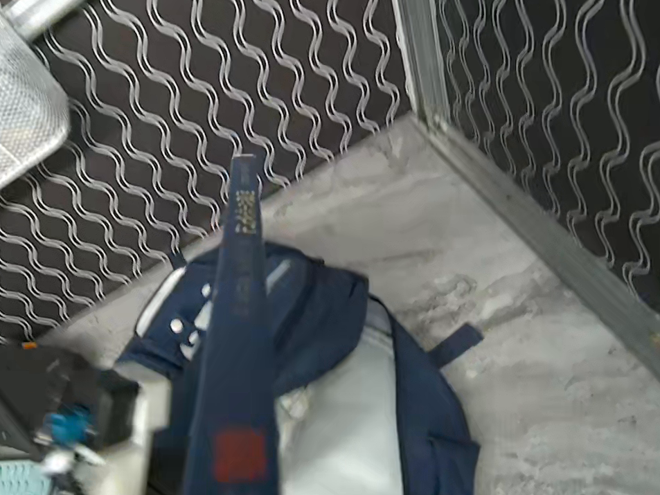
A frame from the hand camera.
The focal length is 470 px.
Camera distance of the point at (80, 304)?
It's 778 millimeters away.

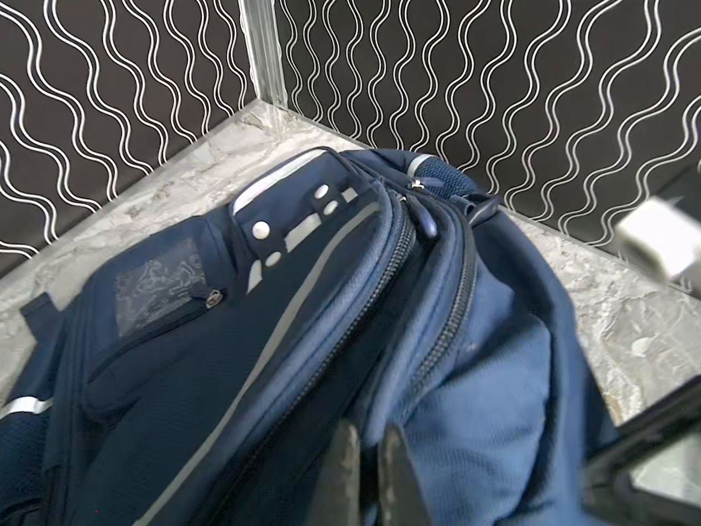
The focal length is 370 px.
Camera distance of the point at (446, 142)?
It's 535 millimeters away.

